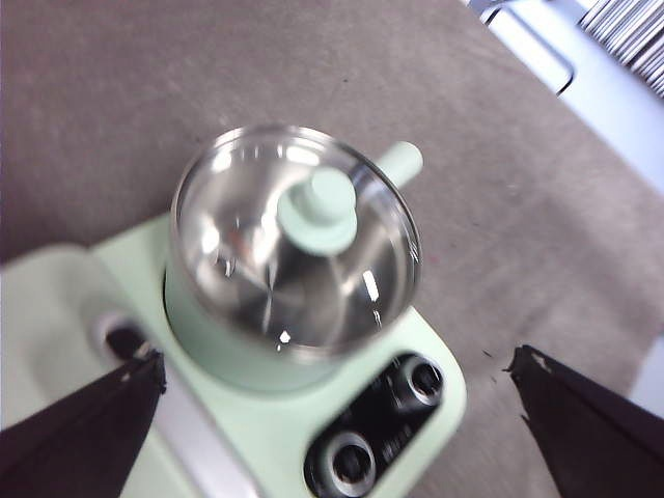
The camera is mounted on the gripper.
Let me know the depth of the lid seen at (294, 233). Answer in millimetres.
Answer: Around 266 millimetres.
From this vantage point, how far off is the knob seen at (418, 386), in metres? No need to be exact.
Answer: Roughly 0.35 metres from the viewpoint.
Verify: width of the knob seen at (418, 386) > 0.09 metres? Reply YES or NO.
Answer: NO
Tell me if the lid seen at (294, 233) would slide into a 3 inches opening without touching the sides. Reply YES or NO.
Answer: NO
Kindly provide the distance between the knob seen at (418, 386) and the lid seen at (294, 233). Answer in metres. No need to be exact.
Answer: Straight line: 0.16 metres.
